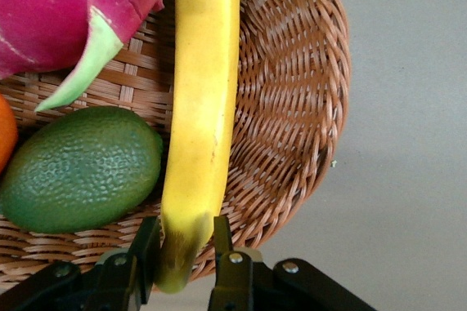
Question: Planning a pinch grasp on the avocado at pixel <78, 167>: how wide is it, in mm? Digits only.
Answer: 83

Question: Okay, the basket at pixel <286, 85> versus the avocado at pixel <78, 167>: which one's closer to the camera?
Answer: avocado

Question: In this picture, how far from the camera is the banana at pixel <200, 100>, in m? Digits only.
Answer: 0.179

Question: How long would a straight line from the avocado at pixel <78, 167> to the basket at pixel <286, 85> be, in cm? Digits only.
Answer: 13.6

